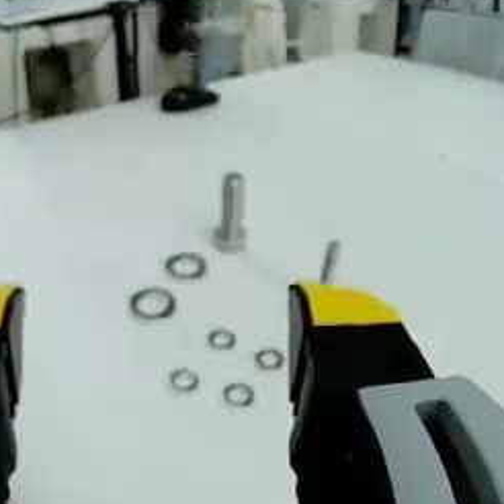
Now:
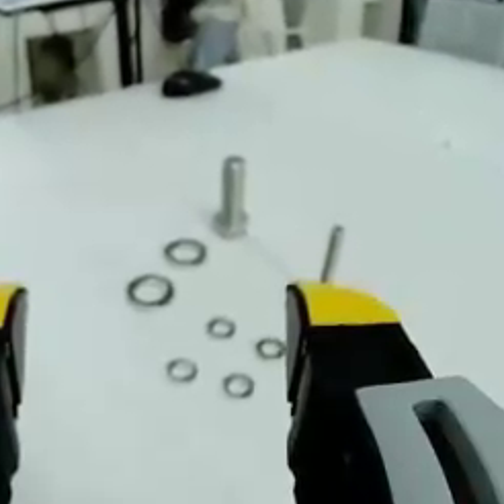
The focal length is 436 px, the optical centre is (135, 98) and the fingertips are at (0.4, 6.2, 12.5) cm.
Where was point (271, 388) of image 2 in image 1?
[271, 397]
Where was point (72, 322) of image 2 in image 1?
[75, 334]
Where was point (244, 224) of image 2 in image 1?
[243, 239]
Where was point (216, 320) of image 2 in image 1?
[216, 332]
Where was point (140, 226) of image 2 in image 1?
[140, 241]
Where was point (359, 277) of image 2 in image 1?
[358, 281]
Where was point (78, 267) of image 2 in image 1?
[80, 280]
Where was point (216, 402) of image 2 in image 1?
[216, 411]
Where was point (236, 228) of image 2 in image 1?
[235, 243]
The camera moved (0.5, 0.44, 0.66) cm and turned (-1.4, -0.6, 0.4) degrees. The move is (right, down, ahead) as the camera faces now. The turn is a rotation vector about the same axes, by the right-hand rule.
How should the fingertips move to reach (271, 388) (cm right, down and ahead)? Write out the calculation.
In image 1: (271, 397)
Lens distortion: too large to triangulate
Estimated depth ~ 19.5 cm
Right of the camera ~ 7.5 cm
Down from the camera ~ 16.2 cm
Offset = (right, down, depth) - fingertips = (7.5, 16.2, 19.5) - (0.4, 6.2, 12.5) = (7.1, 10.0, 7.0) cm
Between the fingers? no
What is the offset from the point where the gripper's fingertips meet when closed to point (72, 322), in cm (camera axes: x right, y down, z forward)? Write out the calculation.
In image 1: (75, 334)
Lens distortion: too large to triangulate
Estimated depth ~ 25.6 cm
Right of the camera ~ -4.1 cm
Down from the camera ~ 14.7 cm
Offset = (right, down, depth) - fingertips = (-4.1, 14.7, 25.6) - (0.4, 6.2, 12.5) = (-4.5, 8.5, 13.1) cm
Between the fingers? no
